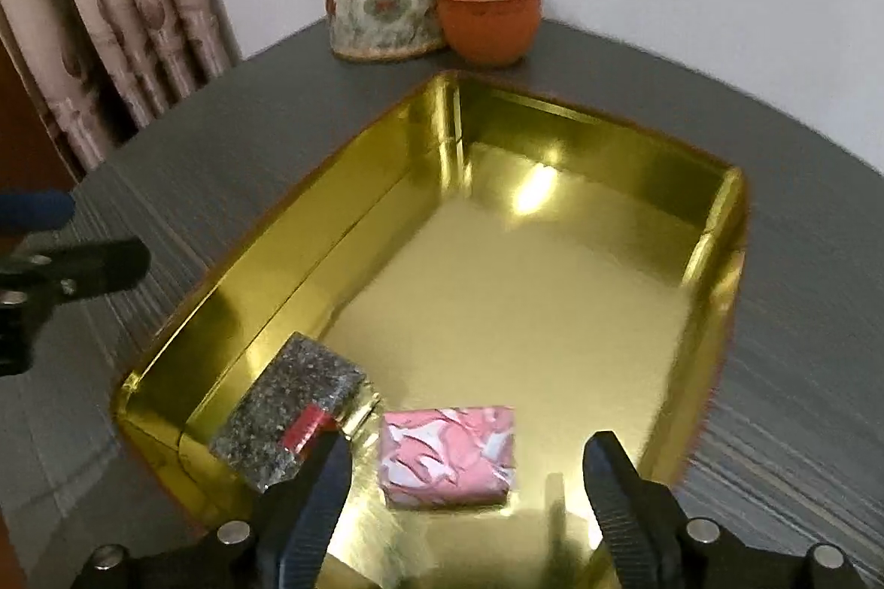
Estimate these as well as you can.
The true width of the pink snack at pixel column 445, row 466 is 4.4 centimeters.
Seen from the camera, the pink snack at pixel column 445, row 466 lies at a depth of 14.5 centimeters.
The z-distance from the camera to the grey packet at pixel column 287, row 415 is 15.3 centimeters.
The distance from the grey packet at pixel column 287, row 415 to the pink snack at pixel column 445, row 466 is 5.8 centimeters.
